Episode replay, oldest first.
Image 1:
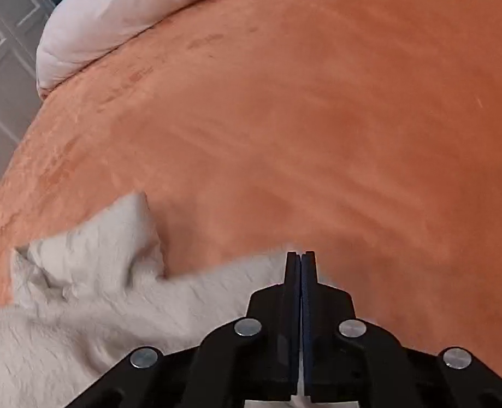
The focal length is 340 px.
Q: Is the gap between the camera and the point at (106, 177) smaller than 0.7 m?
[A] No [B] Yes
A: [B]
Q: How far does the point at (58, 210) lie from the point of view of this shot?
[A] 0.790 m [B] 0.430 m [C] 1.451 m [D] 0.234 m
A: [B]
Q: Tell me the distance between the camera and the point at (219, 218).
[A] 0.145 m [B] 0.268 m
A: [B]
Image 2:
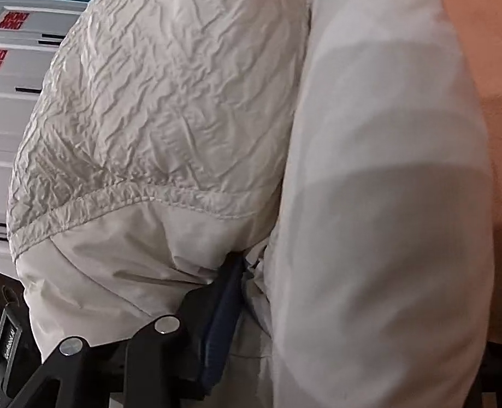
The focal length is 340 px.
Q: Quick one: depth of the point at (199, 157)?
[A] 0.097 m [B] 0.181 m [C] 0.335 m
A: [A]
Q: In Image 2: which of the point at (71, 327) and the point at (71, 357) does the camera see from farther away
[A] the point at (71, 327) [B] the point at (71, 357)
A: [A]
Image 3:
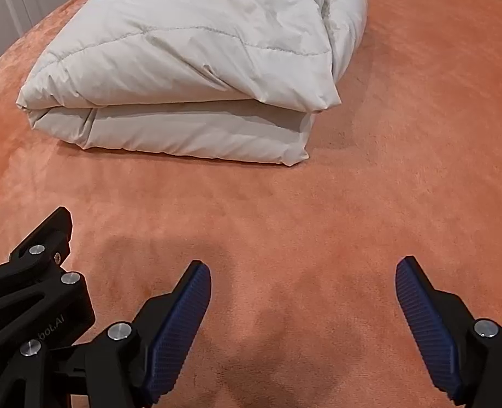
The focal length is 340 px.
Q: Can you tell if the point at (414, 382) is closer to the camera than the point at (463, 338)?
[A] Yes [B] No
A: [B]
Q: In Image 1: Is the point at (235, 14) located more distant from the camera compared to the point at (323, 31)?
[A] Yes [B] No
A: [A]
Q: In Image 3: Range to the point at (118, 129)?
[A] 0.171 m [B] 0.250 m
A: [B]
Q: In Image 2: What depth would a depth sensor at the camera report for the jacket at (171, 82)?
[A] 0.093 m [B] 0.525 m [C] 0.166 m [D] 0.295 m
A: [A]
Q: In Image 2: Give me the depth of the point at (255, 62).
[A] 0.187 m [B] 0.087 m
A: [B]
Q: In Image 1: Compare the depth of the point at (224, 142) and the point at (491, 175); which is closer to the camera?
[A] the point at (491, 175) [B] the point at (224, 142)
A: [A]
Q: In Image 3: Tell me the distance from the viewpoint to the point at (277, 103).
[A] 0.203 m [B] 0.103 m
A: [A]
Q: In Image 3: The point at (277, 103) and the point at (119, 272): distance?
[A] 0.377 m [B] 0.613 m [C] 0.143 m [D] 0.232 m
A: [C]
